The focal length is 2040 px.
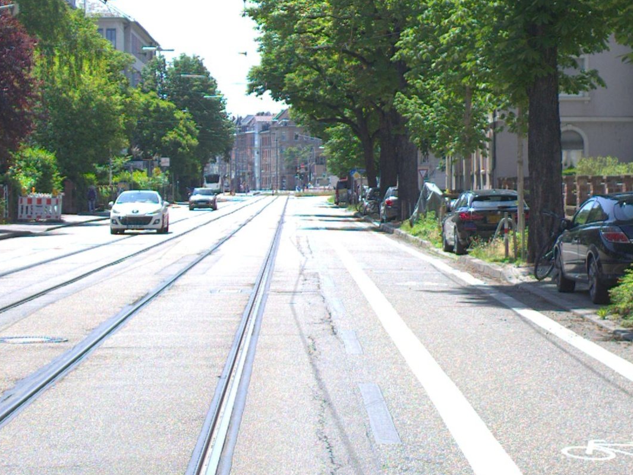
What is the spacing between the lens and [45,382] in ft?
52.6

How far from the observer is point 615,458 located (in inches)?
472

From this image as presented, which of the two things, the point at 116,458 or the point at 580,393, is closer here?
the point at 116,458

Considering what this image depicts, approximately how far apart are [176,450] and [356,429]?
164 cm

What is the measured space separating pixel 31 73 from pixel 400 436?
57562 millimetres

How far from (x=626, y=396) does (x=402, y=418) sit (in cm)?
294

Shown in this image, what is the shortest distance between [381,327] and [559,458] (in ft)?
34.5

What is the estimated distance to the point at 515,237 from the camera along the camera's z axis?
4226cm

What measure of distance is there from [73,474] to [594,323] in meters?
14.1

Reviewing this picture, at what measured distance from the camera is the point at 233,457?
37.8 feet

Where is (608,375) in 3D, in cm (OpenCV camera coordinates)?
(249, 117, 1741)

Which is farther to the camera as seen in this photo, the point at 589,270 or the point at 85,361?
the point at 589,270

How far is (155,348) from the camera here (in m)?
19.2

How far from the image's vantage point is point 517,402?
1493 centimetres

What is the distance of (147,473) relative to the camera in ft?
35.7

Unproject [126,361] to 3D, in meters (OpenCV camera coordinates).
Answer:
(-1.67, 1.08, 17.94)

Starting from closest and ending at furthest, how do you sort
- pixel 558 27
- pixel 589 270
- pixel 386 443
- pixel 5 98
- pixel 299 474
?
pixel 299 474 < pixel 386 443 < pixel 589 270 < pixel 558 27 < pixel 5 98

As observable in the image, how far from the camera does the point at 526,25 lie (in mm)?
33882

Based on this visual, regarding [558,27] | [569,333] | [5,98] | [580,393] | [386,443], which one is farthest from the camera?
[5,98]

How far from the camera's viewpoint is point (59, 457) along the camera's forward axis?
1145 centimetres

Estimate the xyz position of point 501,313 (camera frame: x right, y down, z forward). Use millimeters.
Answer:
(2297, 941, 25280)

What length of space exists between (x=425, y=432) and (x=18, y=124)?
5764 cm

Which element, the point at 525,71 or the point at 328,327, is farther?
the point at 525,71
